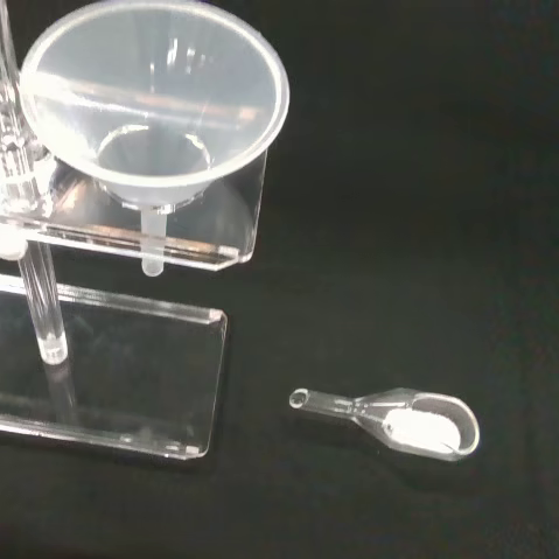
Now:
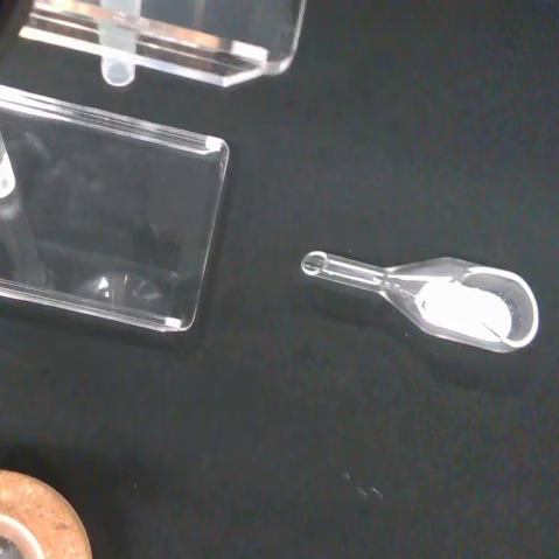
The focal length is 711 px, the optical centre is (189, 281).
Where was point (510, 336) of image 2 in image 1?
[460, 447]
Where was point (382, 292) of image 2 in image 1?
[354, 418]
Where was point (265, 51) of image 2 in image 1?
[237, 250]
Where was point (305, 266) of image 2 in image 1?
[291, 401]
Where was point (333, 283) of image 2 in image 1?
[314, 413]
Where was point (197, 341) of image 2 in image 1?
[212, 465]
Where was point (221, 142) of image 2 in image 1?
[220, 313]
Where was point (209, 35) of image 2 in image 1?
[204, 243]
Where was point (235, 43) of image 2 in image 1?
[220, 246]
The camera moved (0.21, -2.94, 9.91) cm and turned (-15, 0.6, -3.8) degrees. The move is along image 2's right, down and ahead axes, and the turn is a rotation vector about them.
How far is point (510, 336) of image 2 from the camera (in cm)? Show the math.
Same point in image 1: (460, 447)
Lens distortion: small
With the camera's turn undone = (460, 447) rotated by (15, -0.6, 3.8) degrees = (439, 274)
Disparity in x = 439 - 510 = -71 px
Pixels from centre = 439 - 189 = 250 px
Depth = (focal length · move right - pixels from centre · move ahead) / disparity = (711 · 0.21 - 250 · 9.91) / (-71) = (149.31 - 2477.5) / (-71) = -2328.19 / (-71) = 32.8 cm
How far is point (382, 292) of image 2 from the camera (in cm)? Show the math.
Same point in image 1: (354, 418)
Lens distortion: small
With the camera's turn undone = (354, 418) rotated by (15, -0.6, 3.8) degrees = (340, 240)
Disparity in y = 240 - 292 = -52 px
Pixels from centre = 240 - 281 = -41 px
Depth = (focal length · move down - pixels from centre · move ahead) / disparity = (711 · (-2.94) - (-41) · 9.91) / (-52) = (-2090.34 - (-406.31)) / (-52) = -1684.03 / (-52) = 32.4 cm
